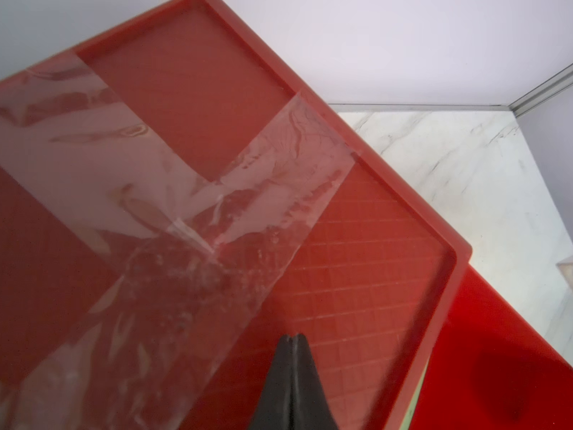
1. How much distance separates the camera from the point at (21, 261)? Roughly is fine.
Approx. 9 centimetres
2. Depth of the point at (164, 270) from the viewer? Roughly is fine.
Approx. 9 centimetres
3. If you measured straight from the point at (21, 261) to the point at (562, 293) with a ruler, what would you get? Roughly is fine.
Approx. 74 centimetres
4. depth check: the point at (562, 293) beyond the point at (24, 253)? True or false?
True
